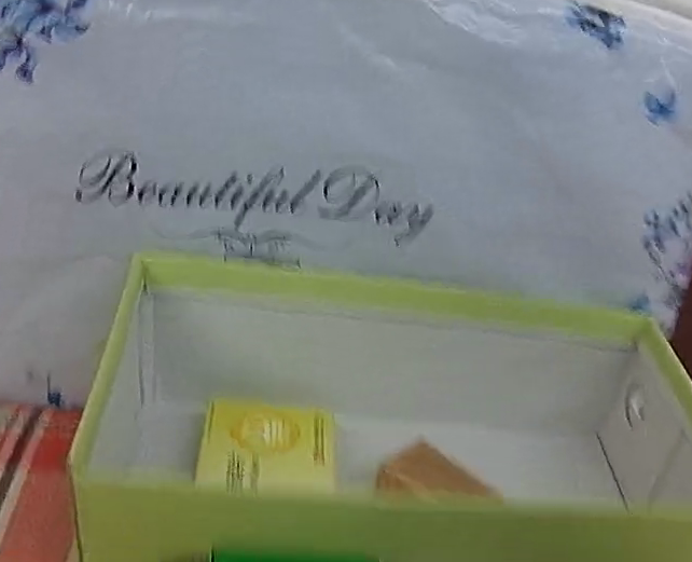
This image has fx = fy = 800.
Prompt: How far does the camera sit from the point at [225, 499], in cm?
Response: Around 26.2 centimetres.

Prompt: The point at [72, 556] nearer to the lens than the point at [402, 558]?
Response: no

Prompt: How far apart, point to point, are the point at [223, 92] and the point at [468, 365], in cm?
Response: It's about 19.2 centimetres.

